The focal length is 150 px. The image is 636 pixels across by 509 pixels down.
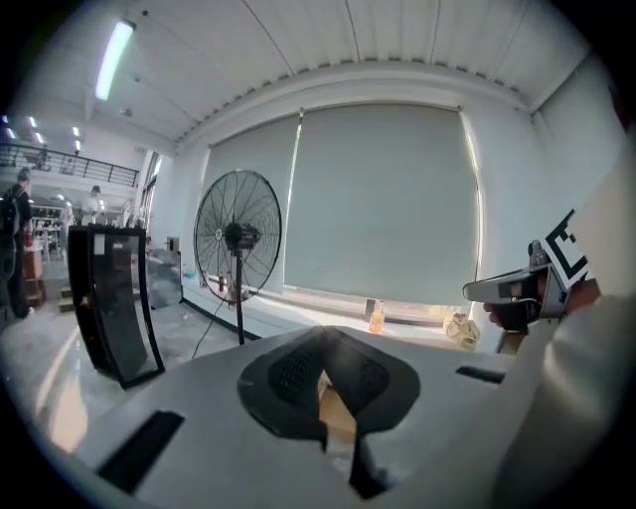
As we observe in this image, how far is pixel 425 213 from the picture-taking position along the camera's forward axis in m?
1.048

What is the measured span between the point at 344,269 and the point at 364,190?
701 millimetres

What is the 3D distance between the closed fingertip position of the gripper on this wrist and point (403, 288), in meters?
1.231

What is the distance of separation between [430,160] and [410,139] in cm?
26.6

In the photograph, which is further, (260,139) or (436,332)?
(260,139)

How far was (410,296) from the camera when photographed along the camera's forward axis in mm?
1089

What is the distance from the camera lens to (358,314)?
4.308ft

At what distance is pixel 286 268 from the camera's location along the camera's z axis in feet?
4.708

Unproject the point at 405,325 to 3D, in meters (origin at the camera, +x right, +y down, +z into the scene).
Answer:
(0.776, 0.667, 1.162)

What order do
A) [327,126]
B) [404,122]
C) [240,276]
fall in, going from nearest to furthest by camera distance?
[240,276] → [404,122] → [327,126]

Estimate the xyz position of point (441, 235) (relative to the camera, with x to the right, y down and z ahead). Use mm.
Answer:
(981, -130, 1011)

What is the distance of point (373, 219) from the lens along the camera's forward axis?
1.184m

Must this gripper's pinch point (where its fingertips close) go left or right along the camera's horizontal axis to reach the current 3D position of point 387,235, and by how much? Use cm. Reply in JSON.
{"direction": "right", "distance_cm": 53.8}

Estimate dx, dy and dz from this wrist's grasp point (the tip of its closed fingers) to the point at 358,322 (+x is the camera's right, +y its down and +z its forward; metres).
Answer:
(0.336, 0.578, 1.126)

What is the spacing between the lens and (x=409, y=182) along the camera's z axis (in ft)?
3.546

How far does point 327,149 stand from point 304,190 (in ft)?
1.533

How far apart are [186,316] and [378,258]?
7.796ft

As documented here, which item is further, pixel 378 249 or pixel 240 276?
pixel 378 249

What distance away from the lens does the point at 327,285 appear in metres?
1.309

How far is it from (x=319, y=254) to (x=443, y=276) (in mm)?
1069

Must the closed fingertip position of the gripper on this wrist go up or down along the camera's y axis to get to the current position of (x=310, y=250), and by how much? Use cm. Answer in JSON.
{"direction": "up", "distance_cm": 6.5}

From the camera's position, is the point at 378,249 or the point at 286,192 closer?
the point at 378,249

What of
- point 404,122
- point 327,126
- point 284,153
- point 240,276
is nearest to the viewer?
point 240,276

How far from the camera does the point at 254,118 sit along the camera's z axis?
1476 mm

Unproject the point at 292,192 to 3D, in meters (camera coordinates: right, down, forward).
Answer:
(-0.263, -0.582, 1.415)

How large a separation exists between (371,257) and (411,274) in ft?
1.182

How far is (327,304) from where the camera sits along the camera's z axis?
1.449 m
